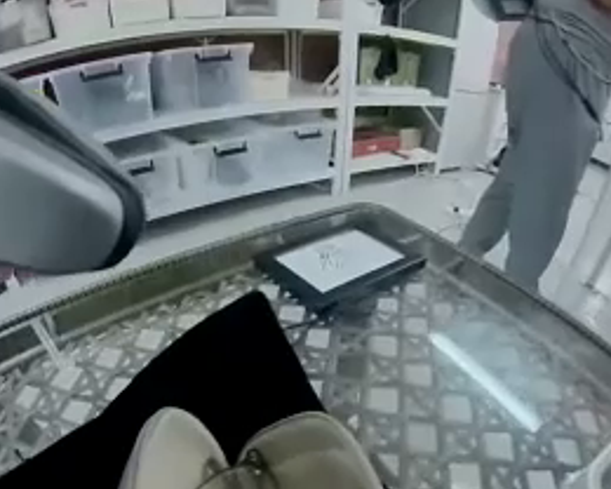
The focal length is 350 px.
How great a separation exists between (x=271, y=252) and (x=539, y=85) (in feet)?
3.25

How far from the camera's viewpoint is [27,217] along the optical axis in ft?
0.23

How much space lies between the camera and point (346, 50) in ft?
6.50

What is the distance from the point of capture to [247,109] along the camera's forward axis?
1818mm

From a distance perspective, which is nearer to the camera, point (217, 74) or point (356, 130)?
point (217, 74)

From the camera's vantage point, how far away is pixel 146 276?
365 millimetres

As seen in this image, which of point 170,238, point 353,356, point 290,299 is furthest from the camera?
point 170,238

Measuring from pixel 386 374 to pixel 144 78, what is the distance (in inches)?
63.86

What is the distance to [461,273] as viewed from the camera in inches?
15.47

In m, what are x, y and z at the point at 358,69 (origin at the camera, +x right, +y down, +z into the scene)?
(0.321, -1.071, 2.187)

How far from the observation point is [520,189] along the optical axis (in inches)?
41.70

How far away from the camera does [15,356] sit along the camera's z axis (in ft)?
0.87

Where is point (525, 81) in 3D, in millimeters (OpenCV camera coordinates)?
(618, -499, 959)

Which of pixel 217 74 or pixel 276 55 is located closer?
pixel 217 74

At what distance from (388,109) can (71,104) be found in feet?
7.30

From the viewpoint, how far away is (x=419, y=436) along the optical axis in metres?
0.22

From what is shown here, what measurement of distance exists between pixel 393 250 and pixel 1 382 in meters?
0.42

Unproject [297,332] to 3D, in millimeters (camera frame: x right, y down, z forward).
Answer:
(-7, 77, 306)

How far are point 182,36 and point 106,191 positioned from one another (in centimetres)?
207.0

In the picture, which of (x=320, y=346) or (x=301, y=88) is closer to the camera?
(x=320, y=346)

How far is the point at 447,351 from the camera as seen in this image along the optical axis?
290 mm

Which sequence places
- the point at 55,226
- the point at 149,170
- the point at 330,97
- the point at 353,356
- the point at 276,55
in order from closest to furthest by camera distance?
the point at 55,226 < the point at 353,356 < the point at 149,170 < the point at 330,97 < the point at 276,55

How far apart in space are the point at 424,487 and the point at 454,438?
47mm
